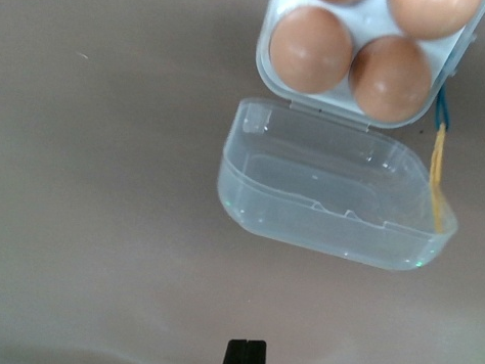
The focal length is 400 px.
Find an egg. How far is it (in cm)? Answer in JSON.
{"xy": [309, 50], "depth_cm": 19.8}
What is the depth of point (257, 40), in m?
0.238
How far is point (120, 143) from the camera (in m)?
0.289
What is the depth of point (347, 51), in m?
0.202
